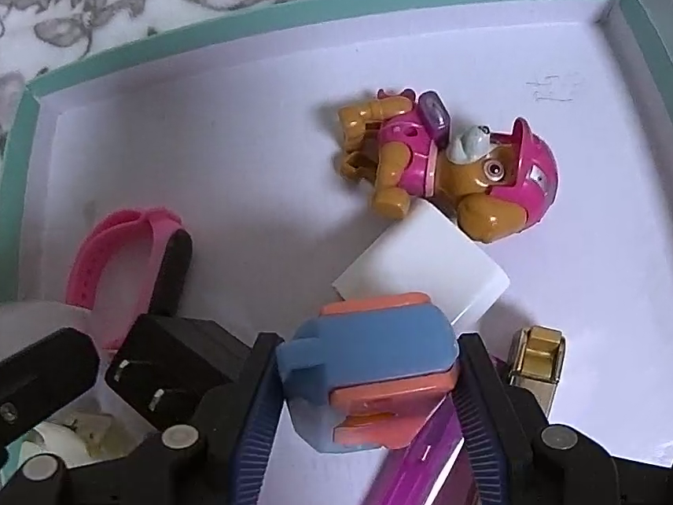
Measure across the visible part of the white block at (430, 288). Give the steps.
Actual size ≈ 4.1 cm
Edge pixels: (375, 241), (474, 325)
Size in the image = √((474 - 375)² + (325 - 241)²) = 130 px
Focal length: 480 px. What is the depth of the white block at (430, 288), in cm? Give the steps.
Depth = focal length · actual size / size in the image = 480 · 4.1 / 130 = 15.1 cm
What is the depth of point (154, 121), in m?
0.204
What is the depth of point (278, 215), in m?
0.186
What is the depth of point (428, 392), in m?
0.093
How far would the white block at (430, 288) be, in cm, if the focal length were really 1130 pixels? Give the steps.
Depth = focal length · actual size / size in the image = 1130 · 4.1 / 130 = 35.6 cm
